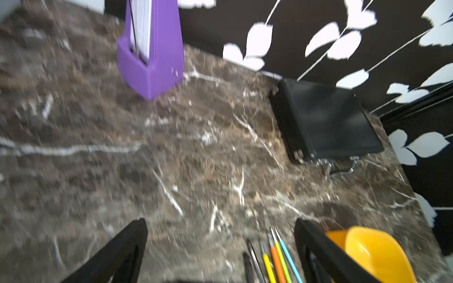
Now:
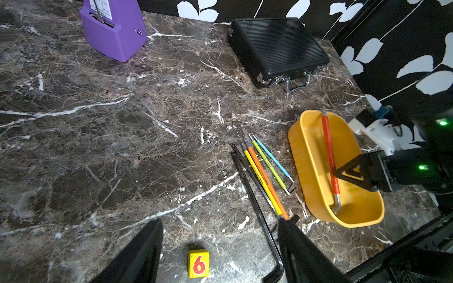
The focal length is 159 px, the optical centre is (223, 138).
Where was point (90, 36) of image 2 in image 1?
[122, 68]
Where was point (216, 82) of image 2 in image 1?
[246, 145]
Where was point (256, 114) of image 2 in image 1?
[285, 199]
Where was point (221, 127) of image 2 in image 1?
[240, 210]
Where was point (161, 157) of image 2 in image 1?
[154, 243]
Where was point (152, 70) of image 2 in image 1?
[177, 116]
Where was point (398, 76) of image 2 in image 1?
out of view
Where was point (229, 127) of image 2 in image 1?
[249, 212]
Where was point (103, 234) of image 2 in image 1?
out of view
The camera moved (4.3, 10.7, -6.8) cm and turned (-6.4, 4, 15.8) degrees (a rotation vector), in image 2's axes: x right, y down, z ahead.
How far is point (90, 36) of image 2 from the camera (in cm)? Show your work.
Same point in image 1: (122, 68)
Lens distortion: small, but non-square pixels can throw off triangulation
Depth by eye ≈ 34.5 cm
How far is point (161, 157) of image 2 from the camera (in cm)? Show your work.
Same point in image 1: (154, 243)
Lens distortion: small, but non-square pixels can throw off triangulation
Depth by eye ≈ 31.0 cm
